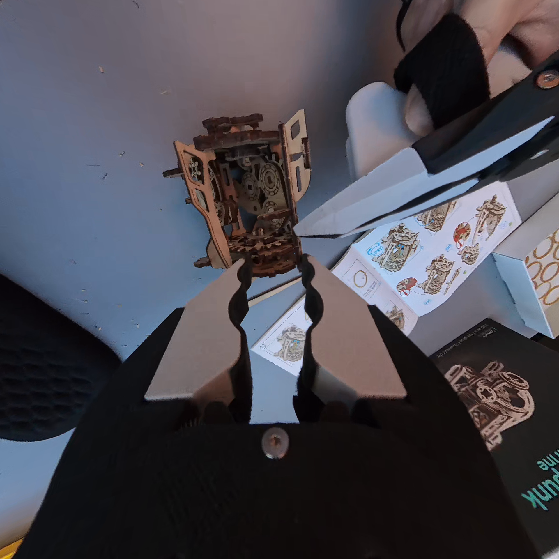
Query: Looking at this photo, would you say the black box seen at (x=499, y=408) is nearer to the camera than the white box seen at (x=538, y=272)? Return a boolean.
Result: true
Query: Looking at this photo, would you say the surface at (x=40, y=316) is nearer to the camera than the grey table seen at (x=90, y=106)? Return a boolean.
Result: false
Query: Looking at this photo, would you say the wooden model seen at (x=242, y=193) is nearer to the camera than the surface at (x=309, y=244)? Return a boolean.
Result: true
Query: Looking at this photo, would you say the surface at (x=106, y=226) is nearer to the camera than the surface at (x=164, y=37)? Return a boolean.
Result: false
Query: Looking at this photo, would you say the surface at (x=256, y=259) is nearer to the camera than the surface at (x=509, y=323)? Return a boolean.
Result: true
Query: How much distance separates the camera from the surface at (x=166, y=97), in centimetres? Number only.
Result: 15.6
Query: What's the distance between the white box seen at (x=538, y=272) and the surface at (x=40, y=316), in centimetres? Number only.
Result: 53.4
